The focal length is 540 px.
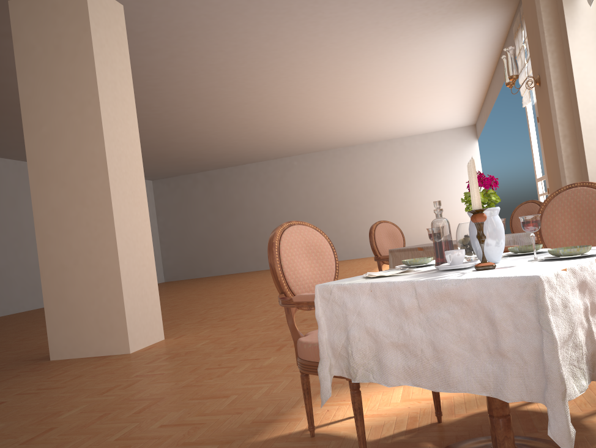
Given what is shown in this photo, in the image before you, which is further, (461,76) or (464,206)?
(464,206)

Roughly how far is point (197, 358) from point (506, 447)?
308cm

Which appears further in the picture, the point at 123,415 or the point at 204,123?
the point at 204,123

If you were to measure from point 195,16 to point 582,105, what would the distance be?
16.6 ft

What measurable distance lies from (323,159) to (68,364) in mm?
15367

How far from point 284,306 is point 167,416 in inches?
46.0

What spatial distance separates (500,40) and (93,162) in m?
7.85

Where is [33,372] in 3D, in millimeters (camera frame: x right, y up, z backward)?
(-2345, -1313, -4822)

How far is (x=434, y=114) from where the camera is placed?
1570 cm

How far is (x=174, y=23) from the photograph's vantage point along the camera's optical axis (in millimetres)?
7408

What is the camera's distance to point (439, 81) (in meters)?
12.2

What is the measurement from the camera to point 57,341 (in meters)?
5.34

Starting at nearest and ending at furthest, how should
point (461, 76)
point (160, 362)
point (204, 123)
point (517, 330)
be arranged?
point (517, 330), point (160, 362), point (461, 76), point (204, 123)

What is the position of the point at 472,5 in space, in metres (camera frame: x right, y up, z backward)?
(2.60, 3.26, -8.10)

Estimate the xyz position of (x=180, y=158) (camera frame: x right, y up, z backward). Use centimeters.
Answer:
(-375, 210, -1742)

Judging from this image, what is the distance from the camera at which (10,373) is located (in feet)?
16.1

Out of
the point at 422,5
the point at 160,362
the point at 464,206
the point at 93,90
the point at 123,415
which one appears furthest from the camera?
the point at 464,206

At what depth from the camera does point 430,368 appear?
150 centimetres

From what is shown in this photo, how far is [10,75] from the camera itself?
27.9 ft

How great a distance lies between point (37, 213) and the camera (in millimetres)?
5395

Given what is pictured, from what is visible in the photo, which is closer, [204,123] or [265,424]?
[265,424]

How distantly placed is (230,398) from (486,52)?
9.46 m

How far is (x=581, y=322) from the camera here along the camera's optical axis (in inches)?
53.8
